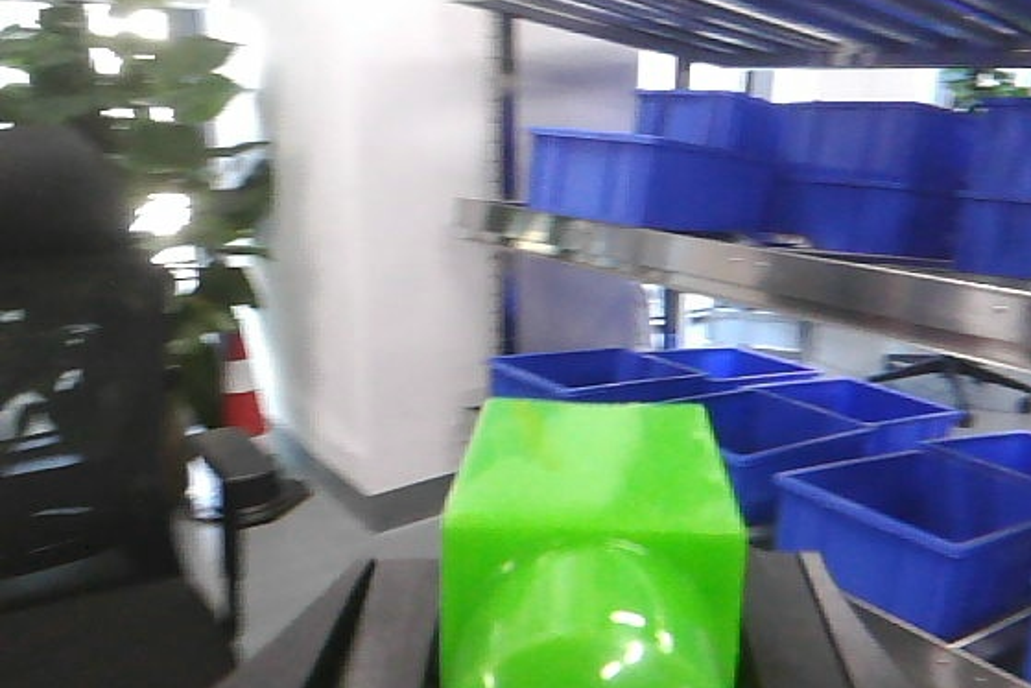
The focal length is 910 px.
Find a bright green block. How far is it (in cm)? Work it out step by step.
Pixel: (592, 581)
Edge pixels: (440, 617), (740, 623)
Span in the image = √((740 − 440)² + (623 − 617)²) = 300 px
True span ≈ 3.0 cm
Depth = focal length × true span / span in the image = 910 × 3.0 / 300 = 9.1 cm
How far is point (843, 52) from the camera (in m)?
2.189
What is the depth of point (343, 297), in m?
2.135
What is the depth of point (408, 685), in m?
0.089
